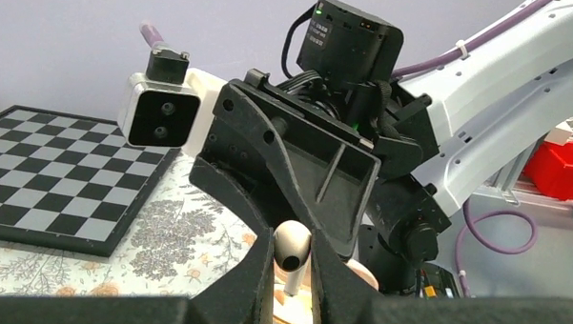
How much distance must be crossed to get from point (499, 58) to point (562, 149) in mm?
559

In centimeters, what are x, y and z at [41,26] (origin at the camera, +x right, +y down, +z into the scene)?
(-41.4, -22.9, 71.5)

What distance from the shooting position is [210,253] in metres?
0.52

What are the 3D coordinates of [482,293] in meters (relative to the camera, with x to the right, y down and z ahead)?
(0.255, 0.170, 0.512)

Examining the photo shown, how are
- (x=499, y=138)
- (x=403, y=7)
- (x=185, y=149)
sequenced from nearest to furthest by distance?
(x=185, y=149) < (x=499, y=138) < (x=403, y=7)

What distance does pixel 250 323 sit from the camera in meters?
0.07

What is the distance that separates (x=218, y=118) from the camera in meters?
0.26

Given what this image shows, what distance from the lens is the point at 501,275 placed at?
1.787 ft

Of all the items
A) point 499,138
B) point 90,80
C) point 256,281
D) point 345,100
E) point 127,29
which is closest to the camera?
point 256,281

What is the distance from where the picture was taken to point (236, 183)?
0.809 ft

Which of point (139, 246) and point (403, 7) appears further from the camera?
point (403, 7)

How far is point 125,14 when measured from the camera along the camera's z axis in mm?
690

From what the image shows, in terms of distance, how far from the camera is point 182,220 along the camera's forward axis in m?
0.56

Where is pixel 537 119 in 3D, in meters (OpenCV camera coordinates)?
(0.248, -0.042, 0.396)

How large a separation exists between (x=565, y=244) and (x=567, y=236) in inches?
1.01

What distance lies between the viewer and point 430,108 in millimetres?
348

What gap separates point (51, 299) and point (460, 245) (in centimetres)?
63.4

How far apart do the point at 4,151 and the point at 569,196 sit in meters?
0.96

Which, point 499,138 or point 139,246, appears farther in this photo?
point 139,246

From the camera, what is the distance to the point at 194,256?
1.662ft

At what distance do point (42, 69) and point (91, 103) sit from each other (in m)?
0.10

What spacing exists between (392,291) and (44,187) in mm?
470

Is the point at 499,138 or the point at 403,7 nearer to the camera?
the point at 499,138
